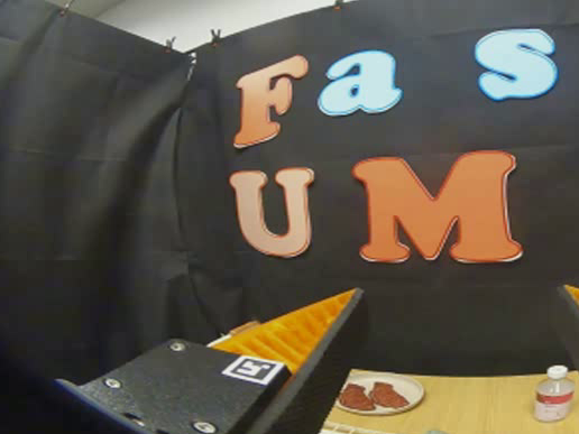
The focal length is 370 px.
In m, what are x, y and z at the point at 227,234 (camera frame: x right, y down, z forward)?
(-0.200, 0.067, 1.156)

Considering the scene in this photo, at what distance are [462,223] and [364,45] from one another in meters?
0.582

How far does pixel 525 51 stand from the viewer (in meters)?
0.611

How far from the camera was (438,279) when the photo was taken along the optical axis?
75.6 centimetres

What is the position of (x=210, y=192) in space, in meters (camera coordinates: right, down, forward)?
(-0.258, -0.079, 1.163)

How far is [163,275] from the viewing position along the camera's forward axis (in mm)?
1127

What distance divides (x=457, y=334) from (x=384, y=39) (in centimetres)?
85.1

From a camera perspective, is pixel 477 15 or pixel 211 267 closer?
pixel 477 15

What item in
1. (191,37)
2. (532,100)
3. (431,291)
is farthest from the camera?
(191,37)

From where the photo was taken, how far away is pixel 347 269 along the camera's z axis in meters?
0.887

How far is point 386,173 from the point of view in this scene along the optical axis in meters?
0.810

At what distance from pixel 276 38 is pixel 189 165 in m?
0.524

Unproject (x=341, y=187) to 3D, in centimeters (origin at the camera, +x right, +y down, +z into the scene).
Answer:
(12.6, -8.1, 88.7)

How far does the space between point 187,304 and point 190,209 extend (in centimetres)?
33.7

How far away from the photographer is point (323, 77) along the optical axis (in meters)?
0.919

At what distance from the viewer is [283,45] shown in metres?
1.006

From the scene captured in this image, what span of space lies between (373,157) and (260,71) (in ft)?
1.643

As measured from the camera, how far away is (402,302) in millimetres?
810

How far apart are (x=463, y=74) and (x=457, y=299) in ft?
1.946

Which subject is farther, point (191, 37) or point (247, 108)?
point (191, 37)

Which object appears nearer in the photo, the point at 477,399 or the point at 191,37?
the point at 477,399

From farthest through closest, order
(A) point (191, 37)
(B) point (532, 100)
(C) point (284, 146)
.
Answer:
1. (A) point (191, 37)
2. (C) point (284, 146)
3. (B) point (532, 100)

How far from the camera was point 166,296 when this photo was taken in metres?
1.117
